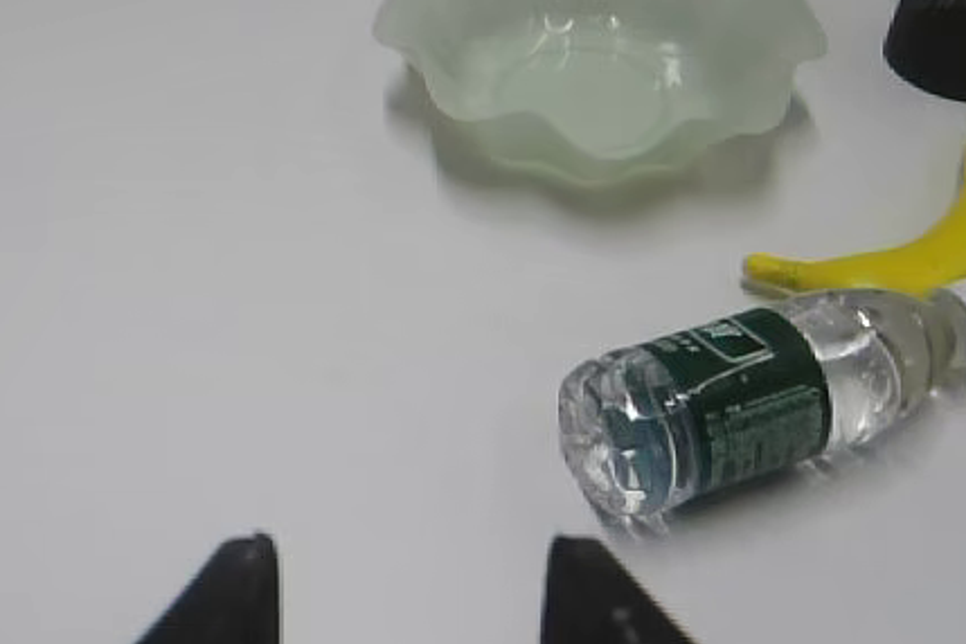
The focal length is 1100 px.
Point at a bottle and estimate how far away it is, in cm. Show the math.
Position in the image: (685, 415)
Opposite edges: (762, 306), (811, 456)
Apparent size = sqrt((811 - 762)**2 + (456 - 306)**2) = 158 px
Actual size ~ 5.5 cm
Depth = focal length * actual size / apparent size = 1100 * 5.5 / 158 = 38.3 cm
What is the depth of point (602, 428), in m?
0.38
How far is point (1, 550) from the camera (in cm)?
40.4
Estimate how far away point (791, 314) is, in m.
0.40
